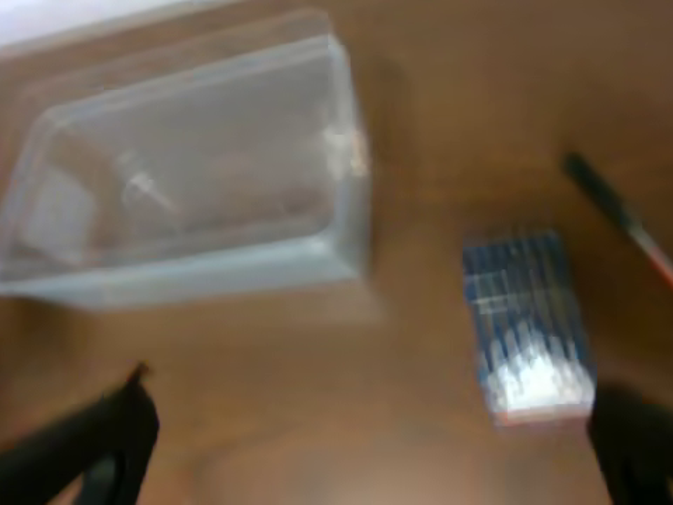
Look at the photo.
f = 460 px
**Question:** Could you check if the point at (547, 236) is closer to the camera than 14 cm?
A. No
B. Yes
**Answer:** A

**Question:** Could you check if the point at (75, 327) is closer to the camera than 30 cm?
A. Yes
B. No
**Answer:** B

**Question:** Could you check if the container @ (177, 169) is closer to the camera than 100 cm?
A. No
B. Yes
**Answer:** B

